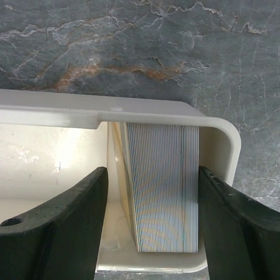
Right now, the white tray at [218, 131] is 4.8 centimetres from the gripper tips.
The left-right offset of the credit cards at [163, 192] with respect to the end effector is 0.7 centimetres to the right.
